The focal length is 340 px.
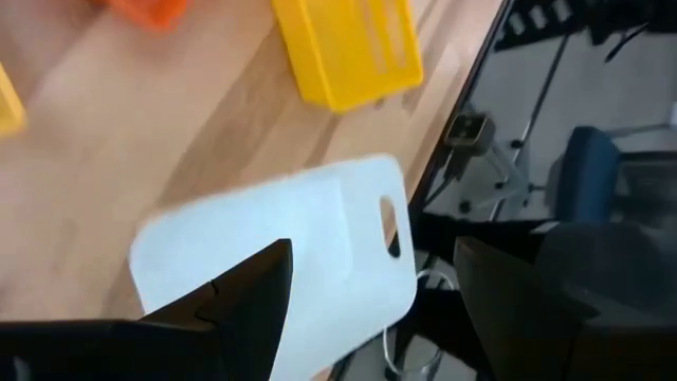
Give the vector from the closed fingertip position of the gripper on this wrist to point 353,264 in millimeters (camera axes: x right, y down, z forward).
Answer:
(3, 56, 261)

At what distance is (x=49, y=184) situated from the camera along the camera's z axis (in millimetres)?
216

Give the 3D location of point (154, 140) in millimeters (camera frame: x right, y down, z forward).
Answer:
(-136, -39, 248)

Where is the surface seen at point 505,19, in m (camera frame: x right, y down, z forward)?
(0.239, -0.255, 0.496)

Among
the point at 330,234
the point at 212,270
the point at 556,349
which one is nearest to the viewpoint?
the point at 556,349

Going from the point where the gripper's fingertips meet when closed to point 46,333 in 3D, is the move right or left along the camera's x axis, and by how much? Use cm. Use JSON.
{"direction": "left", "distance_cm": 4.1}

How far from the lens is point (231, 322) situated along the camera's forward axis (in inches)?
2.45

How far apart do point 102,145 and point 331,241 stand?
0.688ft

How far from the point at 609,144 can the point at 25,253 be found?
2177 millimetres

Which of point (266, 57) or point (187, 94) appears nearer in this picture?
point (187, 94)

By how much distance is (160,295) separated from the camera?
10.21 inches

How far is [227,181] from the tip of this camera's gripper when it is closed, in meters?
0.204

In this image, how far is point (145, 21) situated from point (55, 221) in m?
0.145

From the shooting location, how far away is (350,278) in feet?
1.214

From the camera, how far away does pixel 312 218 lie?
0.334 m

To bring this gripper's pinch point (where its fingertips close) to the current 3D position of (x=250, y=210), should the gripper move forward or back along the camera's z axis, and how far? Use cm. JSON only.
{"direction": "forward", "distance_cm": 18.6}

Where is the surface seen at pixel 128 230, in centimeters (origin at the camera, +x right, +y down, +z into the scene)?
(-15.3, 2.6, 24.4)

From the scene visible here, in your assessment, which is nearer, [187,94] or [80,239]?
[80,239]

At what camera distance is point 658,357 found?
0.144 feet

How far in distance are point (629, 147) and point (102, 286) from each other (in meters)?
2.575

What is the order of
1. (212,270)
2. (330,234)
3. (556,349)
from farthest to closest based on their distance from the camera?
(330,234), (212,270), (556,349)

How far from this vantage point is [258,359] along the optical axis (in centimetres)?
7.6

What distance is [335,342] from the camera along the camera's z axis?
0.959 ft

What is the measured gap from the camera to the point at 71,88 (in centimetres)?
21.8

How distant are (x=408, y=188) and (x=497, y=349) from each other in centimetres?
33.3

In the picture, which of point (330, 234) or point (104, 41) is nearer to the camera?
point (104, 41)
